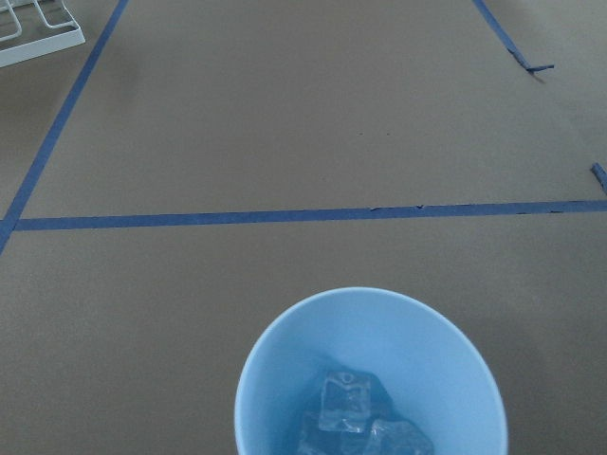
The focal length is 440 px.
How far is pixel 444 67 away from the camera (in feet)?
1.324

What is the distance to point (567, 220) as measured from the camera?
0.931 feet

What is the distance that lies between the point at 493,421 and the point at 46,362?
0.207 metres

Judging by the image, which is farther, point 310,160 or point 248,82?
point 248,82

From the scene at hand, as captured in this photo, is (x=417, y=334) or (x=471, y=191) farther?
(x=471, y=191)

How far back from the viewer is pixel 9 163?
319mm

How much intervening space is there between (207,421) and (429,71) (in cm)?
34.1

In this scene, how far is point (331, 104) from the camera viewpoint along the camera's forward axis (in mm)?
366

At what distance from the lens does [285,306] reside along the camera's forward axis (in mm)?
243

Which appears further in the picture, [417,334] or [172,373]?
[172,373]

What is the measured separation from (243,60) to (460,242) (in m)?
0.265

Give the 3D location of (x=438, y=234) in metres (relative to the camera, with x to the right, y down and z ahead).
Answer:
(0.084, 0.003, 0.276)

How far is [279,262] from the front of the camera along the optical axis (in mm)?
263

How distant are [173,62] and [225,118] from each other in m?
0.103

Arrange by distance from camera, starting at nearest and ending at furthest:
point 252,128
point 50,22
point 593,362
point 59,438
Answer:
point 59,438 < point 593,362 < point 252,128 < point 50,22

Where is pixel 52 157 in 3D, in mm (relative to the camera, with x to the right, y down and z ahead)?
(-184, -53, 322)

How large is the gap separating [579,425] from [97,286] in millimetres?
256

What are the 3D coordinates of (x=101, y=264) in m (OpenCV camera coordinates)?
(-0.120, 0.021, 0.261)

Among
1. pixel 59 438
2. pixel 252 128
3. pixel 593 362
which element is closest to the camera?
pixel 59 438

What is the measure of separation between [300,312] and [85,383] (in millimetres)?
135

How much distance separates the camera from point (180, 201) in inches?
11.59

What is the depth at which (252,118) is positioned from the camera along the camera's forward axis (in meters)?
0.353

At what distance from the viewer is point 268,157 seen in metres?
0.323
